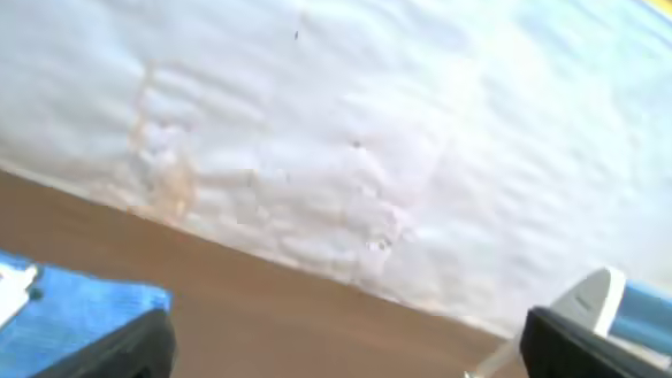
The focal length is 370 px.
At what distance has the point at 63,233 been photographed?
48.2 cm

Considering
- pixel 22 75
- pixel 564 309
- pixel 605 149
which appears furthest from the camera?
pixel 605 149

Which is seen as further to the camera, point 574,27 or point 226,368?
point 574,27

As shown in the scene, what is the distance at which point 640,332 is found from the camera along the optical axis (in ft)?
1.485

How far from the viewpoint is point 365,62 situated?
0.569m

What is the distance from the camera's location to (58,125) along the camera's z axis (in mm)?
538

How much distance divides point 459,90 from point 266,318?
18.03 inches

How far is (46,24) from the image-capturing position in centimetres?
49.8

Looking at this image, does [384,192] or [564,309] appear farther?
[384,192]

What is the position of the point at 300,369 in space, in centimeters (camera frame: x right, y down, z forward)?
(-4.3, 22.3, 45.6)

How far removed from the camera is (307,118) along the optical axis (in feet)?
1.919

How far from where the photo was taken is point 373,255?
2.215ft

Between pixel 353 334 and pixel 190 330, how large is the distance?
0.785 feet

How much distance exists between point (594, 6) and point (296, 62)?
480mm

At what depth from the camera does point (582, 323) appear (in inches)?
17.01

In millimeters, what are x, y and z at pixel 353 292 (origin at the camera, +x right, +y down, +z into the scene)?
(32, 186, 668)

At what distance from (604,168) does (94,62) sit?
33.88 inches
